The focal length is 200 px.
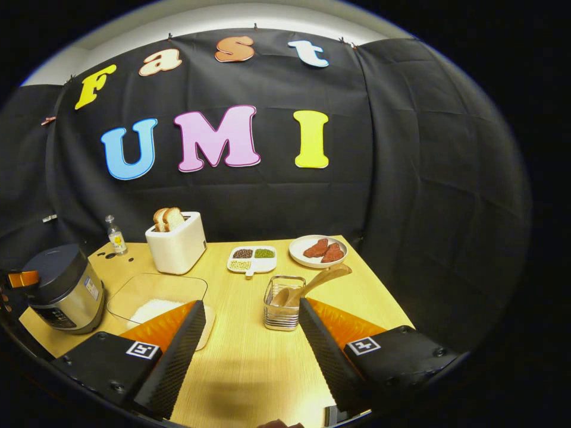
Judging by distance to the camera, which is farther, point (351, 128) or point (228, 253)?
point (351, 128)

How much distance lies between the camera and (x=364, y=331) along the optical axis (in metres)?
0.084

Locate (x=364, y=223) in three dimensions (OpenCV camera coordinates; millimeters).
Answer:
(453, 55, 1010)

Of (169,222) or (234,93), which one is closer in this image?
(169,222)

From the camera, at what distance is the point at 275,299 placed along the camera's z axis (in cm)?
34.7

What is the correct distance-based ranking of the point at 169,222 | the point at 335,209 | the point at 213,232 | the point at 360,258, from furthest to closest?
the point at 335,209 > the point at 213,232 > the point at 360,258 > the point at 169,222

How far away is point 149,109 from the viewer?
0.569 meters

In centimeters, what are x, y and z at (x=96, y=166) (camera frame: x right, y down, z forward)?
(-90.2, -28.9, 55.2)

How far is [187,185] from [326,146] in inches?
26.13

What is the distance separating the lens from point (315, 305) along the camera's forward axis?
0.126 meters

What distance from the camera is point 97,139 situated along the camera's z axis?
0.511 meters

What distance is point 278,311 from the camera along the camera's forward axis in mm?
308

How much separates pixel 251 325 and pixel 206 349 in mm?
113

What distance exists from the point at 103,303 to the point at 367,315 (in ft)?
2.202

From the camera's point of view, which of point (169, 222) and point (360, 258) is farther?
point (360, 258)

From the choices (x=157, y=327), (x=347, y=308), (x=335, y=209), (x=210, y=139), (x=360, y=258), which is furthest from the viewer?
(x=335, y=209)

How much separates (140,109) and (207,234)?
2.543 ft

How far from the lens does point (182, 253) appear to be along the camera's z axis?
1.631ft

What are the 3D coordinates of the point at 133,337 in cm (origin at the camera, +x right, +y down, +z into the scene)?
(-7.8, 7.9, 5.6)

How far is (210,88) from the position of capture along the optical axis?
622mm

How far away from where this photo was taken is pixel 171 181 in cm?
70.3

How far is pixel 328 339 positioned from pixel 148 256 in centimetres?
75.6

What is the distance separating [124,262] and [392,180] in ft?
4.235
